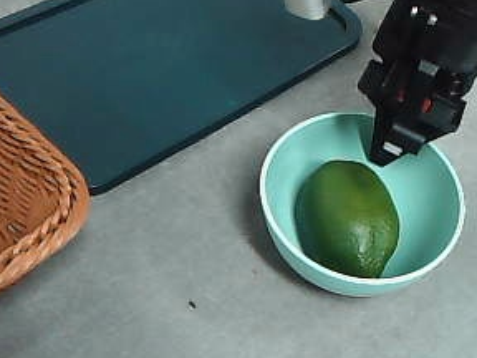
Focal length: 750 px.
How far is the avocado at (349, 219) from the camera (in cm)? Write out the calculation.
Actual span ≈ 6.4 cm
Edge pixels: (295, 219), (398, 219)
Span in pixels = 398 − 295 = 103 px
Distance = focal length × actual span ÷ span in pixels = 750 × 6.4 ÷ 103 = 46.6 cm
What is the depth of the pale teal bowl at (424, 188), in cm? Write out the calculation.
Actual span ≈ 12.0 cm
Edge pixels: (263, 163), (449, 251)
Span in pixels = √((449 − 263)² + (251 − 163)²) = 206 px
Distance = focal length × actual span ÷ span in pixels = 750 × 12.0 ÷ 206 = 43.7 cm
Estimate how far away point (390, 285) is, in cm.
42.1
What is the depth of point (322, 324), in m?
0.45
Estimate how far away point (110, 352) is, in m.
0.42
